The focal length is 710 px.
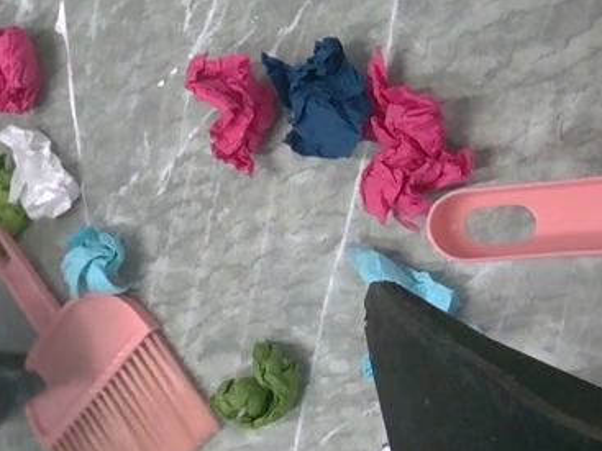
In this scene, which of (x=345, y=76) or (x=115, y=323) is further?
(x=115, y=323)

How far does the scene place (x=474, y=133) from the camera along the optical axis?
0.309 metres

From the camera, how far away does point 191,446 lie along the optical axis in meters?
0.379

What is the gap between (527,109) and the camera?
0.299 m

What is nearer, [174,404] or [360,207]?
[360,207]

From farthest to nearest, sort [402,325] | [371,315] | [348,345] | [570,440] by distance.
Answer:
[348,345] → [371,315] → [402,325] → [570,440]

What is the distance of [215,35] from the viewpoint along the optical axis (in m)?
0.367

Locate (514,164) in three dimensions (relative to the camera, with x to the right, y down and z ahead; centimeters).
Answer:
(8.4, -2.5, 30.2)

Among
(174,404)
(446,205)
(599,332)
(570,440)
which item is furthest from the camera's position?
(174,404)

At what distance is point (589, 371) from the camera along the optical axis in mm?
293

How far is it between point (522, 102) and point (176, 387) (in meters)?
0.222

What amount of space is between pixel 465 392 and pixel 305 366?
0.833 ft

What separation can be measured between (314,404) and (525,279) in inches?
4.50

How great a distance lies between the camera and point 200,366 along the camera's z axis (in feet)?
1.245

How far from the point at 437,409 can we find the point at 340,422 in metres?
0.239

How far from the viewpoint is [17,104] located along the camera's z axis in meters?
0.413

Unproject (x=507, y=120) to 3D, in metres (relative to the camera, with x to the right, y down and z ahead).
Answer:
(0.082, -0.043, 0.303)

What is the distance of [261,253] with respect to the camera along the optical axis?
1.178 feet

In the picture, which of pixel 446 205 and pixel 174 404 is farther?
pixel 174 404

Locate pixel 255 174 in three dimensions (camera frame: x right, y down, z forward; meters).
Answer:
(-0.024, -0.026, 0.359)

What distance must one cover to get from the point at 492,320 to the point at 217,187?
0.483 ft

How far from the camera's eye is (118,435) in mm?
404

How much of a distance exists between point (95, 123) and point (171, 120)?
0.057m
